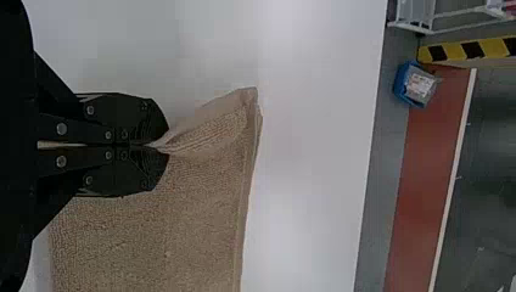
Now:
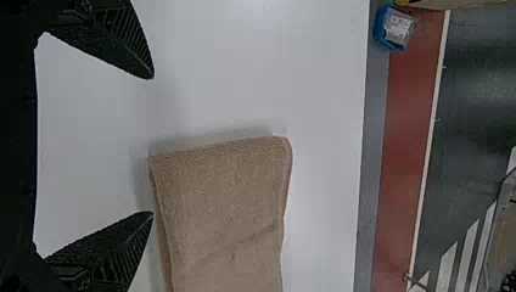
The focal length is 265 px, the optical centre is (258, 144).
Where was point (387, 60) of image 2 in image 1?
[406, 115]
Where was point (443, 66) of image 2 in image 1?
[467, 123]
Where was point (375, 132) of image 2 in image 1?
[388, 187]
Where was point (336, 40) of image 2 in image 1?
[330, 164]
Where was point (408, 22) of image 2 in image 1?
[430, 81]
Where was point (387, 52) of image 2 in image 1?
[407, 108]
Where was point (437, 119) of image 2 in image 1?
[458, 177]
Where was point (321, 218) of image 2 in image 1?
out of view
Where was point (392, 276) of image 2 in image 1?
out of view
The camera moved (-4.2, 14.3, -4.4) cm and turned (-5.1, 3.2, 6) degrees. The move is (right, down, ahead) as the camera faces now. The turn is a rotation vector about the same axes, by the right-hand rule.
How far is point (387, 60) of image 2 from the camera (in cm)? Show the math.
In image 1: (406, 115)
Lens distortion: small
Without the rotation = (406, 115) rotated by (5.1, -3.2, -6) degrees = (384, 78)
Parallax in y = 78 − 60 = 18 px
Pixels from centre = 78 − 144 = -66 px
Depth = (focal length × move down − pixels from centre × move ahead) / parallax = (265 × 14.3 − (-66) × (-4.4)) / 18 = (3789.5 − 290.4) / 18 = 3499.1 / 18 = 194.4 cm
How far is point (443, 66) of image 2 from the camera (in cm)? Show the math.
In image 1: (467, 123)
Lens distortion: small
Without the rotation = (467, 123) rotated by (5.1, -3.2, -6) degrees = (442, 80)
Parallax in y = 80 − 66 = 14 px
Pixels from centre = 80 − 144 = -64 px
Depth = (focal length × move down − pixels from centre × move ahead) / parallax = (265 × 14.3 − (-64) × (-4.4)) / 14 = (3789.5 − 281.6) / 14 = 3507.9 / 14 = 250.6 cm
